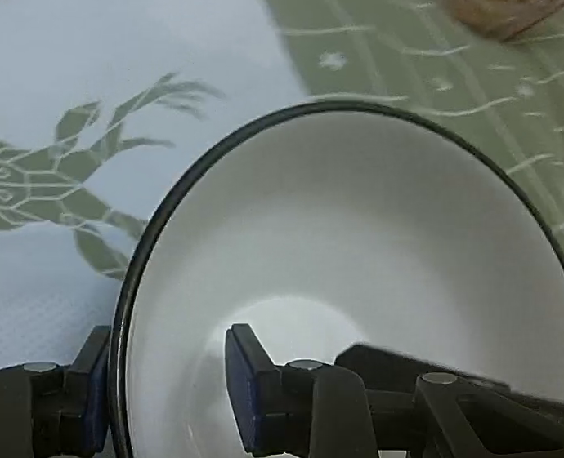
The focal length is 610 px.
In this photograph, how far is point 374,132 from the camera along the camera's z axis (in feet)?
0.639

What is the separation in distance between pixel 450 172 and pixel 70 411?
14.8cm

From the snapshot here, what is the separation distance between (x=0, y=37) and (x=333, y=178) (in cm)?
15.4

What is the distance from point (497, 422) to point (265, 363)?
5.0 centimetres

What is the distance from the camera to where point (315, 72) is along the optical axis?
1.059 feet

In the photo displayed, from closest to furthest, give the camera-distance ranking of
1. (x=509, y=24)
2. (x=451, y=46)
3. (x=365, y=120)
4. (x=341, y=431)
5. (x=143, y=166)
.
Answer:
(x=341, y=431), (x=365, y=120), (x=143, y=166), (x=451, y=46), (x=509, y=24)

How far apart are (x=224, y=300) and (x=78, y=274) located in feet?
0.180

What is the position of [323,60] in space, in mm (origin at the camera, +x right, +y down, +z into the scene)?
(25, -92, 331)

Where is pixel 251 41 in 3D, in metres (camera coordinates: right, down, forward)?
(-0.014, -0.098, 0.311)

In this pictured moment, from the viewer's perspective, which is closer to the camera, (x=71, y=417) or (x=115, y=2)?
(x=71, y=417)

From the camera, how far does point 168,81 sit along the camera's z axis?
10.60 inches

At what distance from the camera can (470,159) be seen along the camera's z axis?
0.644 ft

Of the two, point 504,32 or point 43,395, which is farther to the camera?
point 504,32

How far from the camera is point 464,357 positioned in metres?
0.215

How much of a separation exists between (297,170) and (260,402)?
0.100 metres

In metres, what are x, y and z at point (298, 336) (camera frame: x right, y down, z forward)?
(0.006, 0.037, 0.209)

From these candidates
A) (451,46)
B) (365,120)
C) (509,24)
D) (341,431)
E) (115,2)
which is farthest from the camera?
(509,24)

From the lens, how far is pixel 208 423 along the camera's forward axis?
0.579ft

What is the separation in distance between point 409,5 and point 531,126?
125 millimetres

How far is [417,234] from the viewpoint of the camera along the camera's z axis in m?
0.216

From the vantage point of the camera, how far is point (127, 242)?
222 millimetres

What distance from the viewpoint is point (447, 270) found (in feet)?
0.712

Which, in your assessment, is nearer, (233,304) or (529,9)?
(233,304)
